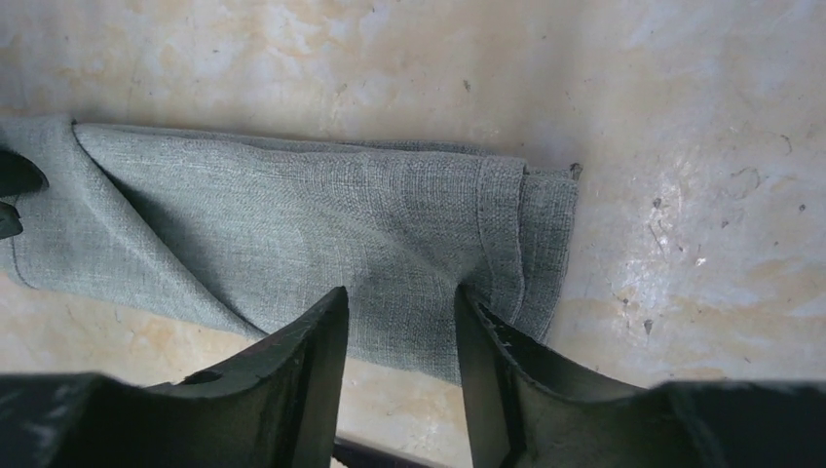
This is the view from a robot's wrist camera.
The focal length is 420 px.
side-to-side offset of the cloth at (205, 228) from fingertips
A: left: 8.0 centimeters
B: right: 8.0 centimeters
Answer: A
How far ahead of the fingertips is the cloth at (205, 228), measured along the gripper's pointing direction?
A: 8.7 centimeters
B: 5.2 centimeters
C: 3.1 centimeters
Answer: C
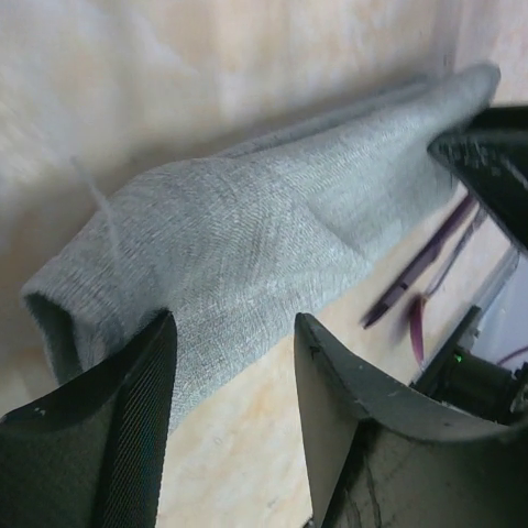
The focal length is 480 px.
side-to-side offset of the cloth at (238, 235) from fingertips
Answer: right: 0.1 centimeters
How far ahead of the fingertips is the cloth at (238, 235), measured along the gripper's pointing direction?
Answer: 2.0 centimeters
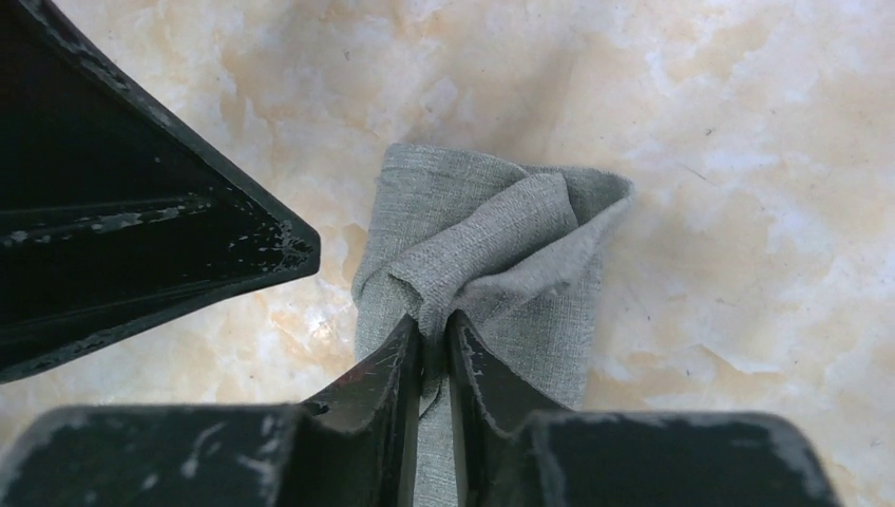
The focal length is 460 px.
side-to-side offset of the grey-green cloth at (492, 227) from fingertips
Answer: right: 1.9 centimeters
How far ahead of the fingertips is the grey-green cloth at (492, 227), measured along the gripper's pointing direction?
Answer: 2.5 centimeters
